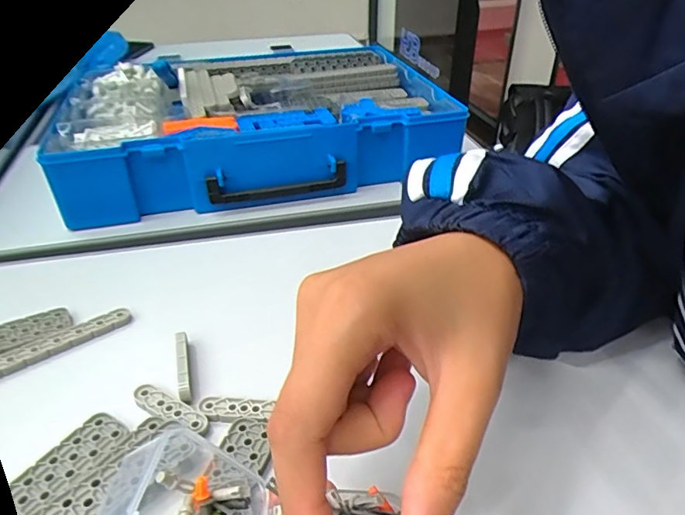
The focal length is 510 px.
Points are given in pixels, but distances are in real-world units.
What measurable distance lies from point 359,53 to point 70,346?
1.487 feet

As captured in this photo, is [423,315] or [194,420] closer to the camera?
[423,315]

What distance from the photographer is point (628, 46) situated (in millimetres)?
206

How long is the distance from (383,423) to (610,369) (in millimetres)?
188

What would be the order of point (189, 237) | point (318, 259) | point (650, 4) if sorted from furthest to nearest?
point (318, 259)
point (189, 237)
point (650, 4)

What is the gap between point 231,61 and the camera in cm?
59.1

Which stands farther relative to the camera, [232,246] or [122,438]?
[232,246]

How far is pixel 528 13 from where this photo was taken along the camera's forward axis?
158.3cm

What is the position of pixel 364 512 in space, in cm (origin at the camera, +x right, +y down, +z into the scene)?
(0.8, 8.9, 17.7)

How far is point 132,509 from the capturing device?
0.217 meters

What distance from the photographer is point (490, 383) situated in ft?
0.555

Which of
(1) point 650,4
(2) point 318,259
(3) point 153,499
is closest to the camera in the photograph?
(1) point 650,4

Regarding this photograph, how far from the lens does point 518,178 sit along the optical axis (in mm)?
231

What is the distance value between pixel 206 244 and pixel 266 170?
0.080 m

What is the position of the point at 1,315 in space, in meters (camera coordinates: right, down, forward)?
(-0.275, 0.046, 0.408)

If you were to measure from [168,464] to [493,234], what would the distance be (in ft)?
0.592

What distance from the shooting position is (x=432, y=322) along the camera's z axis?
0.168 metres

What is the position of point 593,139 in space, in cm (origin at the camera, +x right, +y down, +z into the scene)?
(15.6, -7.3, 31.4)

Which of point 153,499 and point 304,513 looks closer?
point 304,513

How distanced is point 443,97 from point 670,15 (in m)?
0.299

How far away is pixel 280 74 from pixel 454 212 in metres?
0.436

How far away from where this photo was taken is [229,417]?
26.6cm

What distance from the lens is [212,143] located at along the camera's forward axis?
0.412m
